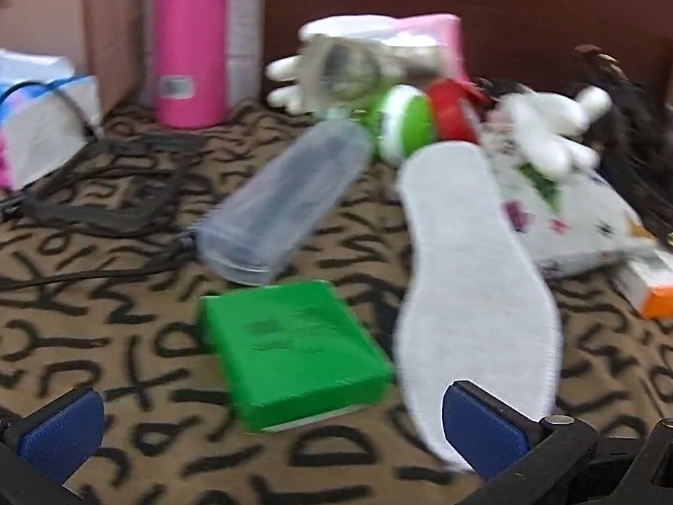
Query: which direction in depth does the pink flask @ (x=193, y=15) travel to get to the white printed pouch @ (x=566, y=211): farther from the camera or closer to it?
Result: closer
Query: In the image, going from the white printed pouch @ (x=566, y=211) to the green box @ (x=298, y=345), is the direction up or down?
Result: down
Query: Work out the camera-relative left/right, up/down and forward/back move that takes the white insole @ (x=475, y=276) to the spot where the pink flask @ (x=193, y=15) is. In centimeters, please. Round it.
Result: 17 cm left, 21 cm up, 15 cm forward
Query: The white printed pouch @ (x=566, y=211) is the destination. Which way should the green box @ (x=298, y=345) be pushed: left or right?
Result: right
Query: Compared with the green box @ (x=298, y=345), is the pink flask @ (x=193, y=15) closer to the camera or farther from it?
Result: farther
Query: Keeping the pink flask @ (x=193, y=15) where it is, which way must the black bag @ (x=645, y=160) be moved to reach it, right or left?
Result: left
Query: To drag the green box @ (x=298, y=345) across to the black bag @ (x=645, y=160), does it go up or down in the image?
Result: up
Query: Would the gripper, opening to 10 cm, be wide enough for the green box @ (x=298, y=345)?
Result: yes
